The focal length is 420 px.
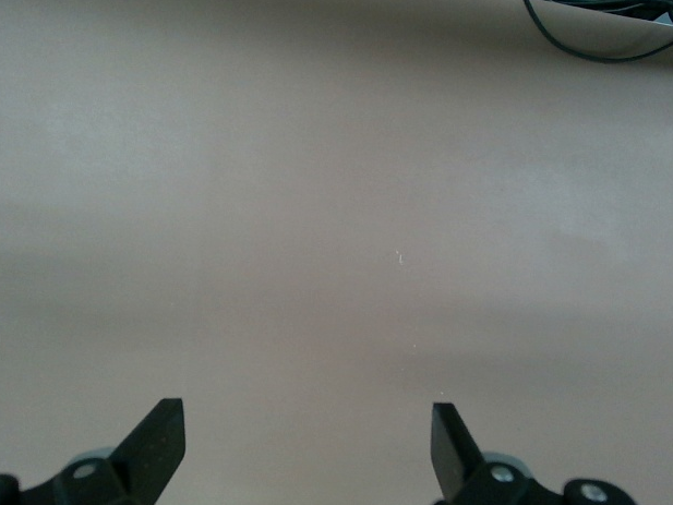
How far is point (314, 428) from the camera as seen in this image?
57.9 cm

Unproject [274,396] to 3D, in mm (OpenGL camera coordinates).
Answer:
(-85, -196, -573)

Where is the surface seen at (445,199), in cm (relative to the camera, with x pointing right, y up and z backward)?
(14.5, 7.1, -56.1)

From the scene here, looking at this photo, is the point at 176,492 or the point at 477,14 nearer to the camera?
the point at 477,14

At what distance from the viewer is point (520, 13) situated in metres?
0.544

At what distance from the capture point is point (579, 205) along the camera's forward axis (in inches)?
22.46

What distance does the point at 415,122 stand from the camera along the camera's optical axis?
0.551 m

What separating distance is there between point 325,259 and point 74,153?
0.345 m

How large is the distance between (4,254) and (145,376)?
0.237 m

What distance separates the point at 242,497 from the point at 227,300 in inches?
11.06

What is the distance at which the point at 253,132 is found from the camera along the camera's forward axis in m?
0.542

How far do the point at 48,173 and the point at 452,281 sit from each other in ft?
1.776

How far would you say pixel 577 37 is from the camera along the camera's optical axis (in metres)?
0.550

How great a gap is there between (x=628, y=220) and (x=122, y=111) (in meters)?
0.688

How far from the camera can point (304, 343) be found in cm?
56.9

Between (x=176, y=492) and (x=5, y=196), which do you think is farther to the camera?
(x=176, y=492)

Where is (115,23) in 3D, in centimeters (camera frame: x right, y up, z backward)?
(-27.4, 28.4, -52.3)

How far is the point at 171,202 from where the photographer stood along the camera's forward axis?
0.545 m

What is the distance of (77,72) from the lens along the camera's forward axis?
526mm

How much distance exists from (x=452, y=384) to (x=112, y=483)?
542mm

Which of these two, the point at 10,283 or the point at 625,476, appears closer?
the point at 10,283
